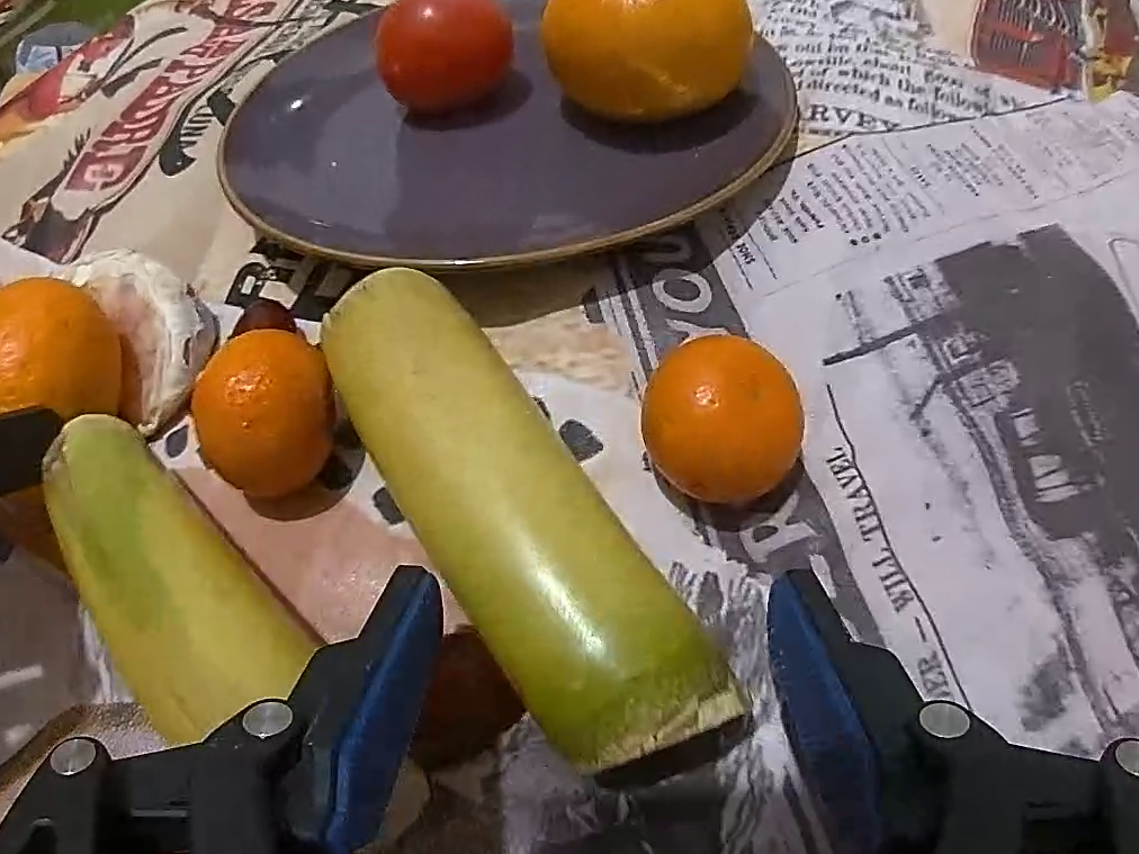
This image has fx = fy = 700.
From this view, does the small orange mandarin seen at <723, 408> appear narrower than 70 mm?
Answer: Yes
Left or right: which way does the small orange mandarin travel to reach the round dark purple plate seen at <517, 180> in this shot?
Answer: Left
If the small orange mandarin stays put, which way does the red tomato seen at <448, 33> go to reach it, right or left?
Answer: Right
Does the small orange mandarin lie closer to the camera than the red tomato seen at <448, 33>, or farther from it?
Answer: Closer
The small orange mandarin doesn't move, so does the round dark purple plate seen at <517, 180> have to travel farther from the camera or closer to the camera to get to it?
Answer: Closer
If the robot picked up the small orange mandarin and carried it over to the round dark purple plate seen at <517, 180>, would it move up or down in the image?
Answer: Up
Relative to the photo, should the round dark purple plate seen at <517, 180> be pushed down or up so it arrives at the red tomato seen at <448, 33>?
Answer: Up
